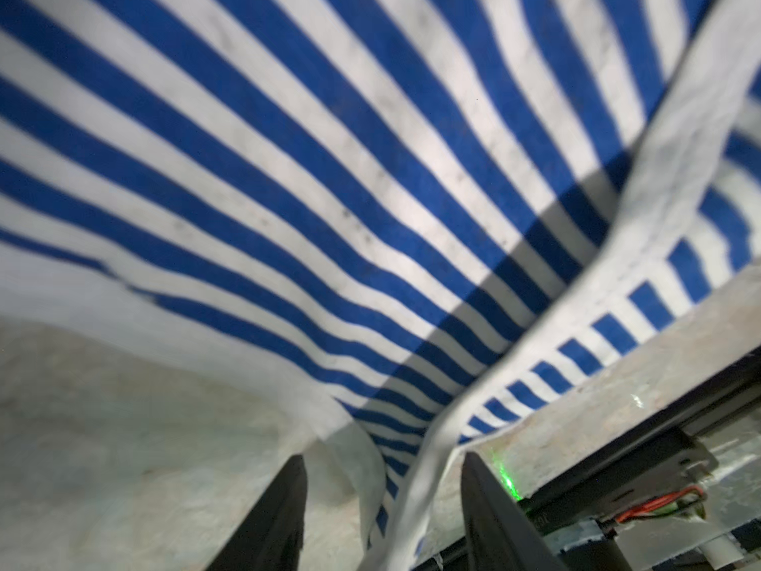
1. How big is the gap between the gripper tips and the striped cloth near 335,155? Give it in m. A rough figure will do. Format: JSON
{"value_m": 0.08}
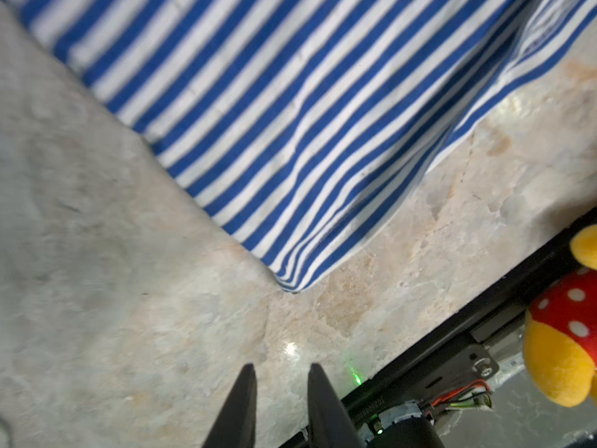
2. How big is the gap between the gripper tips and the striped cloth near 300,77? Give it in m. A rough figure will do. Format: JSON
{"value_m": 0.10}
